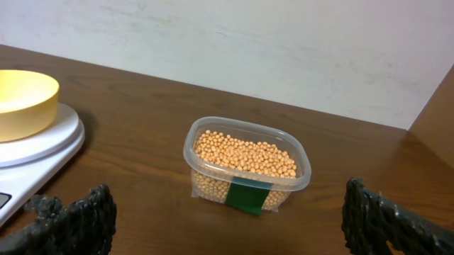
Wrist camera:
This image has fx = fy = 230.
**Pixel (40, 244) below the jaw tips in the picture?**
yes

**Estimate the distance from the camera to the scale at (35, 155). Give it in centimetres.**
26.3

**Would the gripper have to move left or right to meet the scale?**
left

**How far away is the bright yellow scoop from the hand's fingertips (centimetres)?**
35.9

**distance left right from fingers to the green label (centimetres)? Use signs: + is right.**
+2.5

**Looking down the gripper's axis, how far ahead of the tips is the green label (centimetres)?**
14.5

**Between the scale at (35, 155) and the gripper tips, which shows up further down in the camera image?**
the gripper tips

